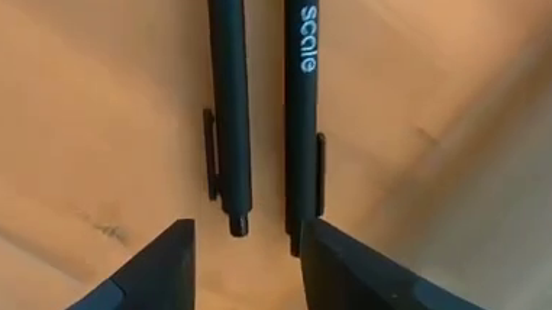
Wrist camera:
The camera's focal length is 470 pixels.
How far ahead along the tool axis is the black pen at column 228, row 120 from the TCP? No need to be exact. 4cm
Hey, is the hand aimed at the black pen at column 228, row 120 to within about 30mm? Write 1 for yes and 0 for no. 1
